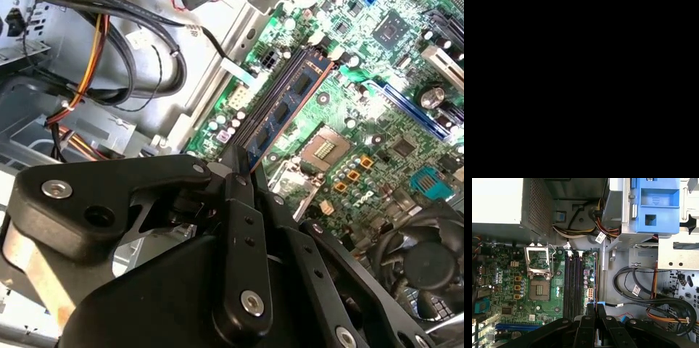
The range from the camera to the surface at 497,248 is 28.8 cm.
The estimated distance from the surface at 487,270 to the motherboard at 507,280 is 4.9 cm.
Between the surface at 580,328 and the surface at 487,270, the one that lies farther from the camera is the surface at 487,270.
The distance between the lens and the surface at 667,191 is 13.5 cm.
